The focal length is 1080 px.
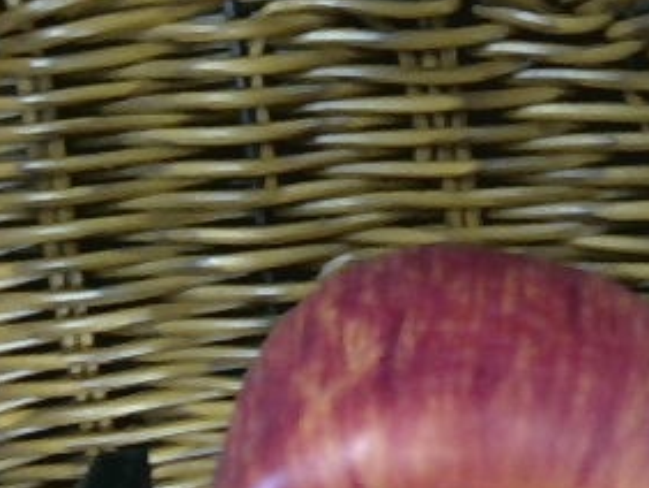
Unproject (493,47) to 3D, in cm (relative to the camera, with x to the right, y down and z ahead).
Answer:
(2.7, -3.2, 16.9)

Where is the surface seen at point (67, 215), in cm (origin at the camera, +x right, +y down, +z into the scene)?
(-4.3, -0.5, 18.5)

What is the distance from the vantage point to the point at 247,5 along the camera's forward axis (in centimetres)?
16.9

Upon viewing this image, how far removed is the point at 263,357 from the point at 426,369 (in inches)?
1.19

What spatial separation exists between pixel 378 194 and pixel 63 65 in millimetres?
55

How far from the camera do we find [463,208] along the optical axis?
0.181 m

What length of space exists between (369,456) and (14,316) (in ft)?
0.293

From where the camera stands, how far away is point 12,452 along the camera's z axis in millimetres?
203

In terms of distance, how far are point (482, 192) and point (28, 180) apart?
0.076 meters

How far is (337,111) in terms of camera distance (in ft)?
0.573

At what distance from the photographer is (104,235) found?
188 millimetres

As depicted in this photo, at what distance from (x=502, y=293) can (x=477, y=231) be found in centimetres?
4.6

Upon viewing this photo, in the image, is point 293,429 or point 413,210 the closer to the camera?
point 293,429

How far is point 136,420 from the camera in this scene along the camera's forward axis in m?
0.201

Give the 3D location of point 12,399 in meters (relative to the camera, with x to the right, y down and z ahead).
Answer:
(-0.056, 0.027, 0.199)

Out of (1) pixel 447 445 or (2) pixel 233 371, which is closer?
(1) pixel 447 445

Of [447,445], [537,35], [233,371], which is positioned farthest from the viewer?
[233,371]

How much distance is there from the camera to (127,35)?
0.172 metres

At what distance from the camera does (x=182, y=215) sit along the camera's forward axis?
0.606 feet

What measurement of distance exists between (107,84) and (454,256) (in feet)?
0.218

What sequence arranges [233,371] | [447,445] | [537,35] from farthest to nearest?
[233,371], [537,35], [447,445]

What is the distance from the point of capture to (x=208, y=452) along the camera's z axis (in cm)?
20.1
